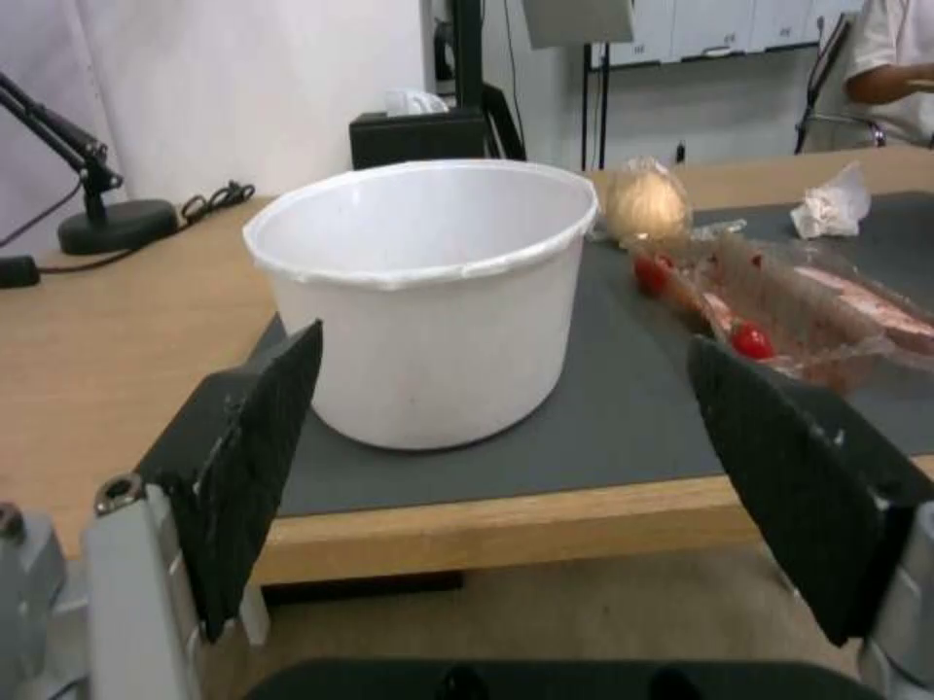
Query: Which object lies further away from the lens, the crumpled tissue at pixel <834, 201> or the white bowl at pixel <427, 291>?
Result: the crumpled tissue
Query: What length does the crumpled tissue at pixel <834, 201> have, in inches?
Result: 3.5 inches
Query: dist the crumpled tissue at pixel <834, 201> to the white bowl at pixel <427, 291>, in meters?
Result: 0.499 meters
